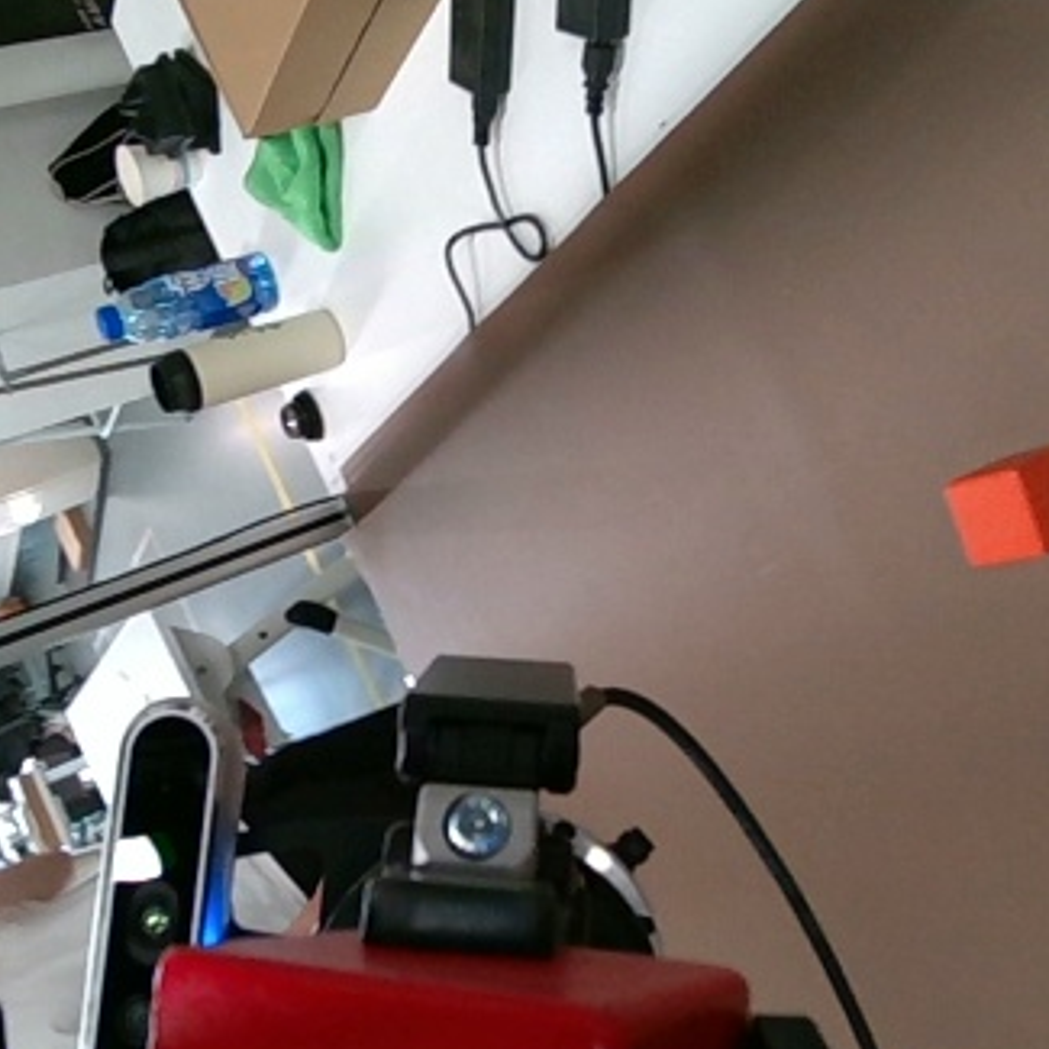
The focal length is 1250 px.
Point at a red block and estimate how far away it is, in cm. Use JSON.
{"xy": [1018, 508], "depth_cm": 66.0}
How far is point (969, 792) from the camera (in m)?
0.834
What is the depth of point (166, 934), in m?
0.237
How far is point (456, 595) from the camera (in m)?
1.372
